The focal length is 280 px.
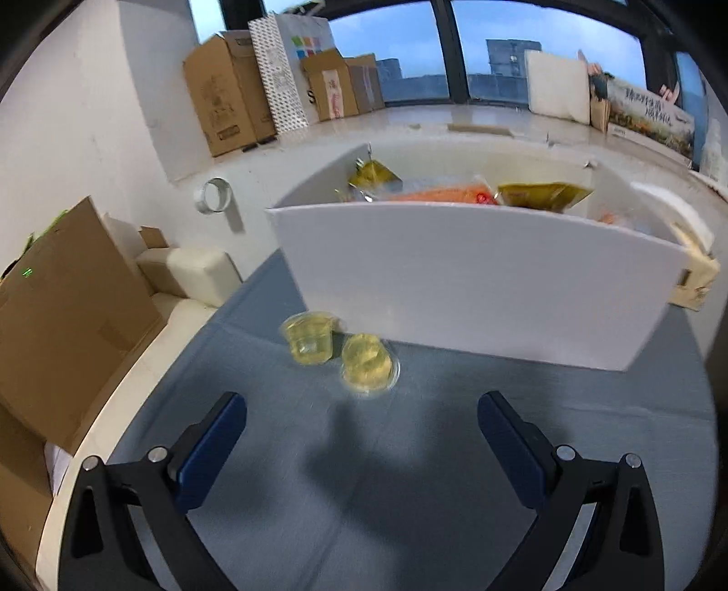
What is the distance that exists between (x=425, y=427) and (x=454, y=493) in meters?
0.05

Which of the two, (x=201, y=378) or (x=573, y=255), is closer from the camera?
(x=573, y=255)

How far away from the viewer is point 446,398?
0.18 m

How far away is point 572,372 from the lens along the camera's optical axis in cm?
16.3

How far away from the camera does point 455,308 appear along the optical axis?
0.17 meters

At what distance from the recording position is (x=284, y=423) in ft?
0.62

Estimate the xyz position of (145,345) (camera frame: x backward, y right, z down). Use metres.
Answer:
(-0.663, -0.646, 0.095)

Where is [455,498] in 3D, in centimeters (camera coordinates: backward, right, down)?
(-12.9, 5.6, 10.7)

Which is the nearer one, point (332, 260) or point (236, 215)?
point (332, 260)

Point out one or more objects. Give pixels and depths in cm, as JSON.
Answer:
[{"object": "blue-grey table", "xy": [454, 454], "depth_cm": 15.0}, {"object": "white box", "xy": [478, 281], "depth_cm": 15.2}]

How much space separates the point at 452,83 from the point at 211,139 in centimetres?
77.3

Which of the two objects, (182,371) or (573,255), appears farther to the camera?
(182,371)

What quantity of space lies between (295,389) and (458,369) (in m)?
0.12

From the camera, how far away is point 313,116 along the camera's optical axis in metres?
0.62

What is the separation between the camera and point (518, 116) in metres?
0.39

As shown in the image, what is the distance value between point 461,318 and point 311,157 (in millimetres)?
391

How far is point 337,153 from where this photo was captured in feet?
1.30

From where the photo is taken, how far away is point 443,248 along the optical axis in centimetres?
14.5
